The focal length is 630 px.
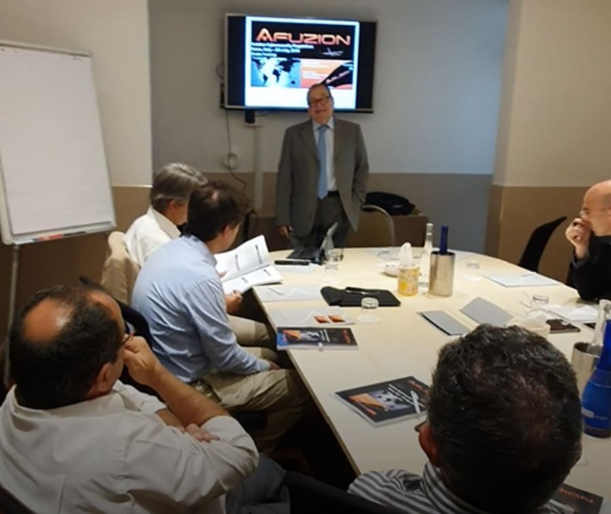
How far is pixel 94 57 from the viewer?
3.55 m

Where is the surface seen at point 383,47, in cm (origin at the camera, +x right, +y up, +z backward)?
(64, 172, -515)

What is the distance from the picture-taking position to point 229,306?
2535 millimetres

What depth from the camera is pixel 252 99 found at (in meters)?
4.93

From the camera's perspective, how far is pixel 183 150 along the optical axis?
5012mm

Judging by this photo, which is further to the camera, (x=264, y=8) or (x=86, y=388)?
(x=264, y=8)

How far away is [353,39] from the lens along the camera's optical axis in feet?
16.4

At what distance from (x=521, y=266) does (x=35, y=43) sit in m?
2.98

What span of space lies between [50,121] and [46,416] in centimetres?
242

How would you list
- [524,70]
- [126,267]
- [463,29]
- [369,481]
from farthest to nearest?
[463,29]
[524,70]
[126,267]
[369,481]

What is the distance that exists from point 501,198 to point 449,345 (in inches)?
148

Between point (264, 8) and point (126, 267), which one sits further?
point (264, 8)

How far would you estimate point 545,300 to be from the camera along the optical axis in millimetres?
2506

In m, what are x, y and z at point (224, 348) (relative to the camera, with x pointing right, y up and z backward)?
(-0.26, -0.29, -2.04)

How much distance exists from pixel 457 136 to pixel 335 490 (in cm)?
493

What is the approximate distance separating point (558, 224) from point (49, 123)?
111 inches

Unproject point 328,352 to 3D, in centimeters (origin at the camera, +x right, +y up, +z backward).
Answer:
(7, -29, -194)

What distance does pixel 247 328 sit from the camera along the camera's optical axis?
8.93 ft

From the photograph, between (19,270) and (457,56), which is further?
(457,56)

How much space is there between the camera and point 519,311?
237 centimetres

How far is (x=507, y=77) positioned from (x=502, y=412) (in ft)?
13.3

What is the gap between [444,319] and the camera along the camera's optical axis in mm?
2238

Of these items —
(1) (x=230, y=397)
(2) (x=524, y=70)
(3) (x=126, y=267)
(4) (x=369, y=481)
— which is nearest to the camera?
(4) (x=369, y=481)
